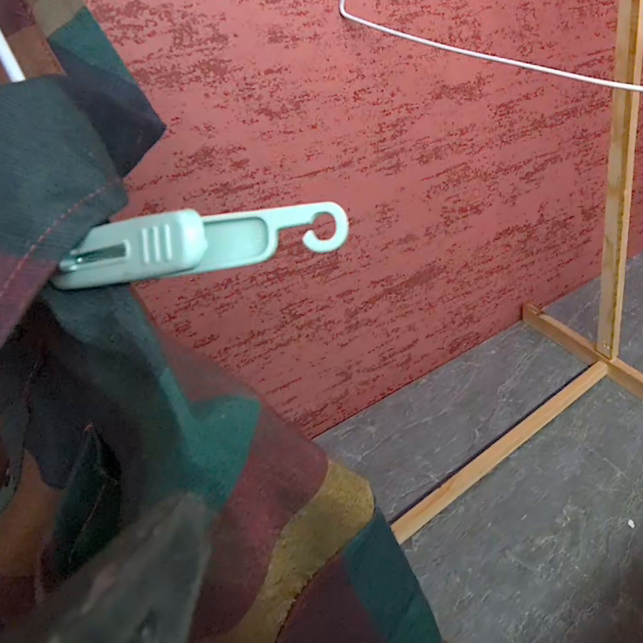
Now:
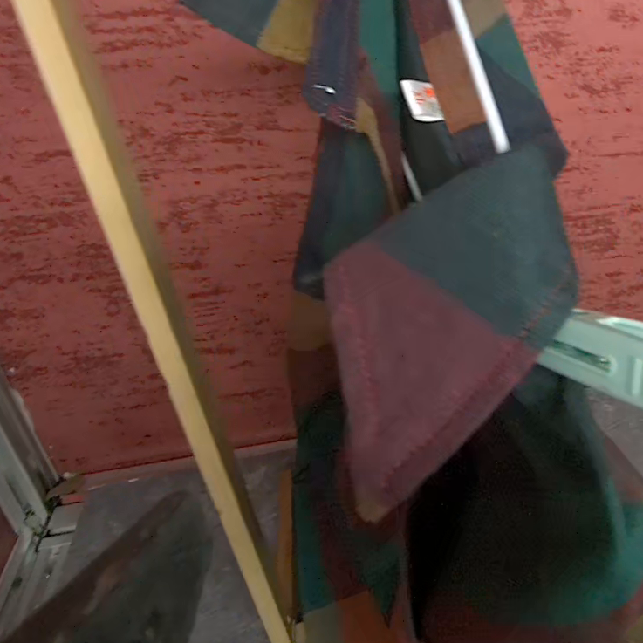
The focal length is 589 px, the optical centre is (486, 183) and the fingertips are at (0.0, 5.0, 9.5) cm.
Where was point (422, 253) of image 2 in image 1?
out of view
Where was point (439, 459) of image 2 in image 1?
out of view
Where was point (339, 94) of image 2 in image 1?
out of view
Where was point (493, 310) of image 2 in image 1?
out of view
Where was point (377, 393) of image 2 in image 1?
out of view
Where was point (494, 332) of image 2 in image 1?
out of view
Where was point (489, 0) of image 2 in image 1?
out of view
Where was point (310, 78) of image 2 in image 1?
out of view
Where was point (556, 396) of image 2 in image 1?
[109, 315]
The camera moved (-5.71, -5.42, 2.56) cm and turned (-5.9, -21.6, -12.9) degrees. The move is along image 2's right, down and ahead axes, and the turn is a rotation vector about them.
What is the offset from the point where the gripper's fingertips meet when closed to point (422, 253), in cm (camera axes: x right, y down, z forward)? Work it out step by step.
Same point in image 1: out of view, so can't triangulate
Depth ~ 15.2 cm
Right of the camera = (x - centre x) * depth / focal length = (422 - 486) * 15.2 / 589 = -1.7 cm
Down from the camera = (y - centre y) * depth / focal length = (253 - 183) * 15.2 / 589 = 1.8 cm
From the fingertips = (right, down, depth) - fingertips = (-1.7, 1.8, 15.2) - (0.0, 5.0, 9.5) = (-1.7, -3.2, 5.7) cm
Between the fingers? no
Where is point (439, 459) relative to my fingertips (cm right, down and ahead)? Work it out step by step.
Same point in image 1: out of view, so can't triangulate
Depth ~ 14.3 cm
Right of the camera ~ -1.1 cm
Down from the camera ~ 6.3 cm
From the fingertips = (right, down, depth) - fingertips = (-1.1, 6.3, 14.3) - (0.0, 5.0, 9.5) = (-1.1, 1.3, 4.8) cm
Between the fingers? no
